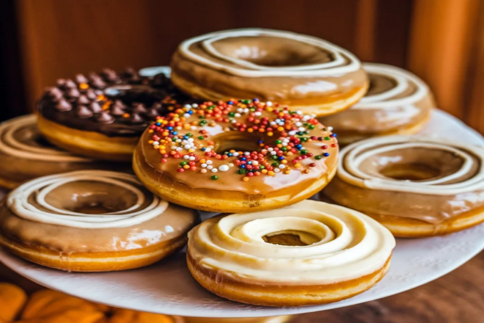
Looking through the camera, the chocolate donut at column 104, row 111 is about 41.1 centimetres away.
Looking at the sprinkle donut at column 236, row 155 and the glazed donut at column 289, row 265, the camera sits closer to the glazed donut.
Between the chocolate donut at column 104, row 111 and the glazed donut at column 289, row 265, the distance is 14.6 centimetres.
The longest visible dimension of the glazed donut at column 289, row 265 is 8.3 centimetres.
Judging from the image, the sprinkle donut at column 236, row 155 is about 9.2 centimetres long.
